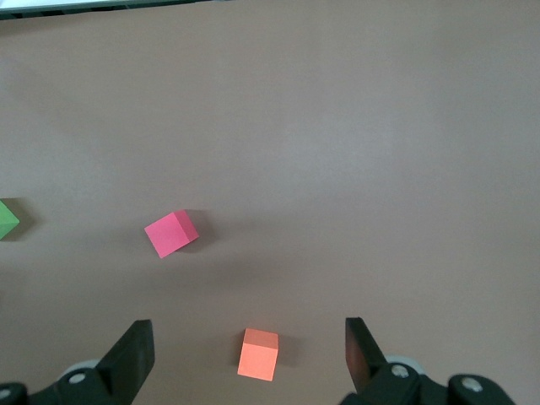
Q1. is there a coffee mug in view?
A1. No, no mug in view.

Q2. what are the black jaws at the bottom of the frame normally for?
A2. They're for gripping and picking up objects.

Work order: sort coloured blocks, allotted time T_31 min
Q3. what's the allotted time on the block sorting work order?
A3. T_31 min

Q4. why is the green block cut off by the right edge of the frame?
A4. The green block is actually cut off by the left edge, not the right.

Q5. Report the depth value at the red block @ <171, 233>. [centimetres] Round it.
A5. 54 cm

